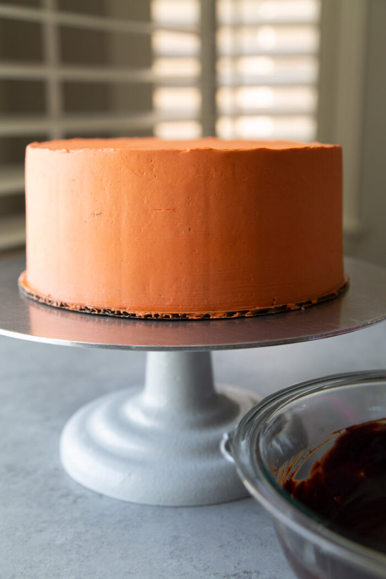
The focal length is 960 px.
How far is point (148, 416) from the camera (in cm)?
78.7
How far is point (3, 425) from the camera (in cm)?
83.4
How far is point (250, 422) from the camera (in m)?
0.584
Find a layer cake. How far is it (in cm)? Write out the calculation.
Location: (183, 226)
Endpoints: (28, 226), (341, 226)
Span in pixels = 341 - 28 = 313 px
Physical span ≈ 22.0 cm
Distance = focal length · physical span / span in pixels = 960 · 22.0 / 313 = 67.5 cm
